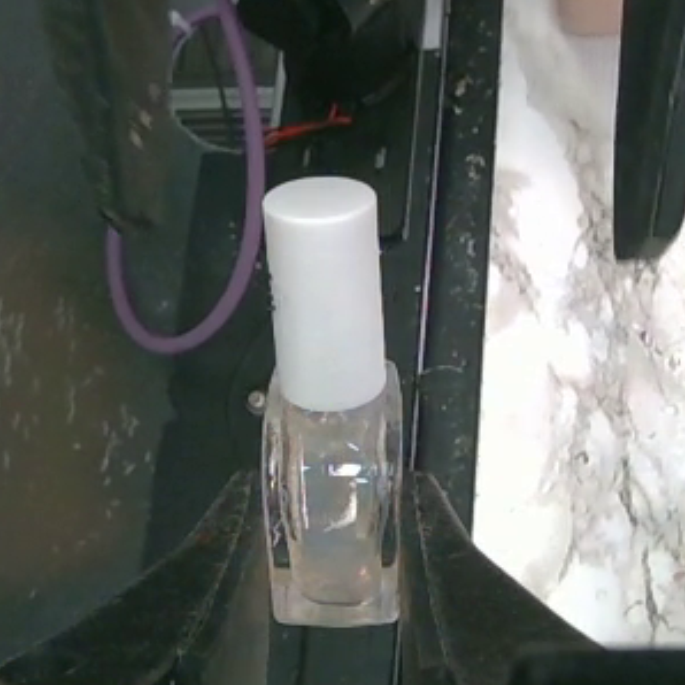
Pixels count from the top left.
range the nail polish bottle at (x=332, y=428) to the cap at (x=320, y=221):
3.1 centimeters.
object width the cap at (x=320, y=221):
1.4 centimeters.
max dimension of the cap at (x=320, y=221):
3.3 centimeters.
